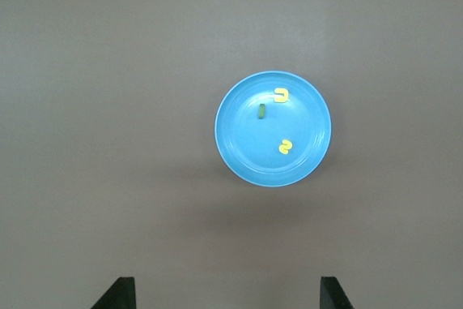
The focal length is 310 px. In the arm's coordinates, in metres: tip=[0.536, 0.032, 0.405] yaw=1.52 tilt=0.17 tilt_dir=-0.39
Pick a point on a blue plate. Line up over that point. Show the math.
Blue plate: at (242, 149)
Going straight down, the gripper lands at: (255, 143)
Gap right in the image ≈ -0.024 m
Gap up in the image ≈ -0.010 m
Image right, in the arm's axes = (cos(yaw), sin(yaw)) = (cos(1.52), sin(1.52)) = (0.051, 0.999)
Image up, in the arm's axes = (-sin(yaw), cos(yaw)) = (-0.999, 0.051)
Move = gap right × image right + gap up × image up = -0.024 × (0.051, 0.999) + (-0.010) × (-0.999, 0.051) = (0.009, -0.024) m
Goal = tip + move = (0.536, 0.032) + (0.009, -0.024) = (0.545, 0.008) m
Distance to move = √(0.009² + (-0.024)²) = 0.026 m
Lined up already (within 0.02 m)? 0.026 ≥ 0.02, so no
